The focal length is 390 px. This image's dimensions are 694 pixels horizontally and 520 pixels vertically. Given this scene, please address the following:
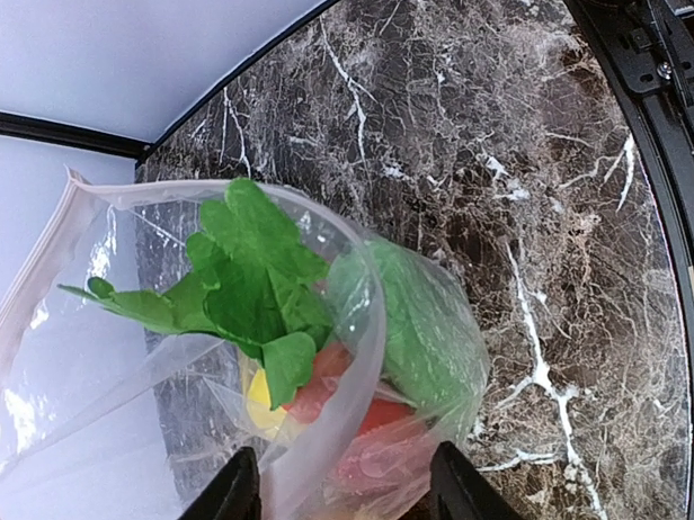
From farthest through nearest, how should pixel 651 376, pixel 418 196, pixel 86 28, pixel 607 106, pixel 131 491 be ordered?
pixel 131 491, pixel 86 28, pixel 418 196, pixel 607 106, pixel 651 376

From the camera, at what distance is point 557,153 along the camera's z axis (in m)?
0.249

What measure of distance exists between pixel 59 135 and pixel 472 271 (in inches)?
27.67

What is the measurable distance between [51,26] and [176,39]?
18.6 cm

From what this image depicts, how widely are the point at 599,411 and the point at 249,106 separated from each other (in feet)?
1.590

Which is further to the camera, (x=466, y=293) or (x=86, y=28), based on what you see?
(x=86, y=28)

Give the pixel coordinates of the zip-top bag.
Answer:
(358, 325)

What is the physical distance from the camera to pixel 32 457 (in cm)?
39.2

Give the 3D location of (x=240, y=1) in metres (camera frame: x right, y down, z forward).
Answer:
(-0.139, -0.343, 0.421)

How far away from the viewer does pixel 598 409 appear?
223 millimetres

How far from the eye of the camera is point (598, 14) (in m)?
0.213

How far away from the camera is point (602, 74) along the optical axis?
0.225 meters

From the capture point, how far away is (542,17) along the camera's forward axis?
24.8 cm

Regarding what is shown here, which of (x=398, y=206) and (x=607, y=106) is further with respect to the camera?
(x=398, y=206)

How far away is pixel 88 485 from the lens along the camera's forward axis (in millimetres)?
449

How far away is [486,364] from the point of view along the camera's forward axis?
0.277 m

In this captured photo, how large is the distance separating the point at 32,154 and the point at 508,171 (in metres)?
0.727

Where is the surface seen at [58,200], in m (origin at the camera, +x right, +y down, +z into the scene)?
(-0.505, -0.103, 0.540)
